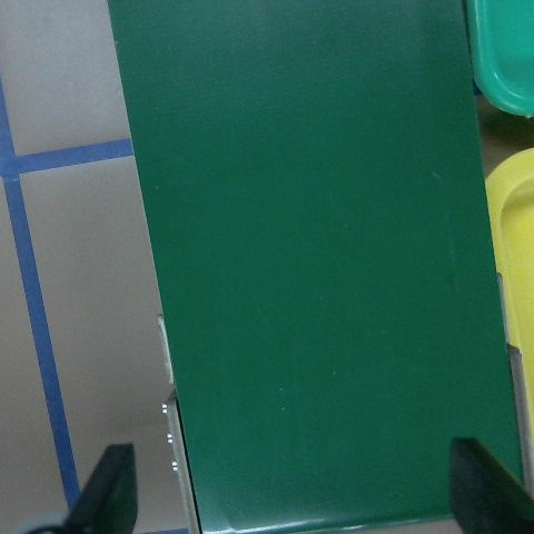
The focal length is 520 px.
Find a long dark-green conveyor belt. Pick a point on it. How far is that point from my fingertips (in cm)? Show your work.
Where the fingertips would meet: pixel (289, 453), depth ~ 16.0 cm
Long dark-green conveyor belt: pixel (305, 128), depth ~ 22.5 cm
Forward = object depth - fingertip depth = 22.5 - 16.0 = 6.5 cm
Right of the fingertips ~ 1.2 cm
Down from the fingertips ~ -11.8 cm
Straight-line distance = sqrt(forward**2 + right**2 + down**2) = sqrt(6.5**2 + 1.2**2 + (-11.8)**2) = 13.5 cm
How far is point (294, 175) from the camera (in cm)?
22.7
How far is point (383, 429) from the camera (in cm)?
23.5
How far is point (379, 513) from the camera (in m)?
0.239
